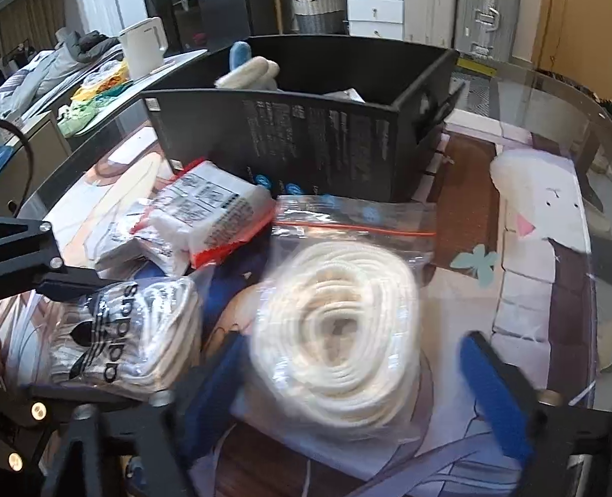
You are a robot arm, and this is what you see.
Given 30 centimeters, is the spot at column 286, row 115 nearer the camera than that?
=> yep
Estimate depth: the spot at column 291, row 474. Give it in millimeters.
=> 104 millimeters
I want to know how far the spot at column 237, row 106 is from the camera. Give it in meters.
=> 0.149 meters
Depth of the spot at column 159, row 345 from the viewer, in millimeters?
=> 95 millimeters
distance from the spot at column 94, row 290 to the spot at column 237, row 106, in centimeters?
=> 11.5 centimeters
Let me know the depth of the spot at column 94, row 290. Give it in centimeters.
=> 11.4 centimeters
